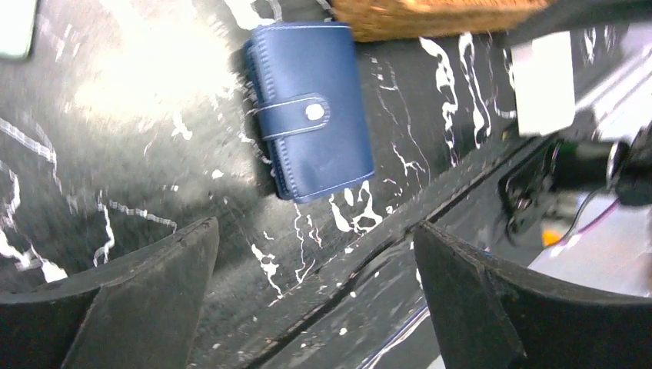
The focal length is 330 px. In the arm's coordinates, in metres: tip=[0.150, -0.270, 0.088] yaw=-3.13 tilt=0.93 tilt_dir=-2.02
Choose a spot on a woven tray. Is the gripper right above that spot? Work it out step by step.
Woven tray: at (384, 19)
Spot straight below the gripper: (253, 206)
Error right in the picture: about 0.070 m
Error up in the picture: about 0.118 m
Picture right, in the arm's axes = (cos(yaw), sin(yaw)) = (cos(-3.13), sin(-3.13)) = (-1.000, -0.012)
Picture up, in the arm's axes = (-sin(yaw), cos(yaw)) = (0.012, -1.000)
Move = error right * picture right + error up * picture up = 0.070 * (-1.000, -0.012) + 0.118 * (0.012, -1.000) = (-0.069, -0.119) m
Goal = tip + move = (0.150, -0.270) + (-0.069, -0.119) = (0.081, -0.389) m
Distance to move = sqrt((-0.069)^2 + (-0.119)^2) = 0.138 m
Lined up (within 0.02 m)? 0.138 >= 0.02, so no
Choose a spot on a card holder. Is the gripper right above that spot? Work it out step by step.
Card holder: at (302, 65)
Spot straight below the gripper: (253, 206)
Error right in the picture: about 0.021 m
Error up in the picture: about 0.087 m
Picture right, in the arm's axes = (cos(yaw), sin(yaw)) = (cos(-3.13), sin(-3.13)) = (-1.000, -0.012)
Picture up, in the arm's axes = (-sin(yaw), cos(yaw)) = (0.012, -1.000)
Move = error right * picture right + error up * picture up = 0.021 * (-1.000, -0.012) + 0.087 * (0.012, -1.000) = (-0.020, -0.087) m
Goal = tip + move = (0.150, -0.270) + (-0.020, -0.087) = (0.130, -0.357) m
Distance to move = sqrt((-0.020)^2 + (-0.087)^2) = 0.089 m
Lined up (within 0.02 m)? 0.089 >= 0.02, so no
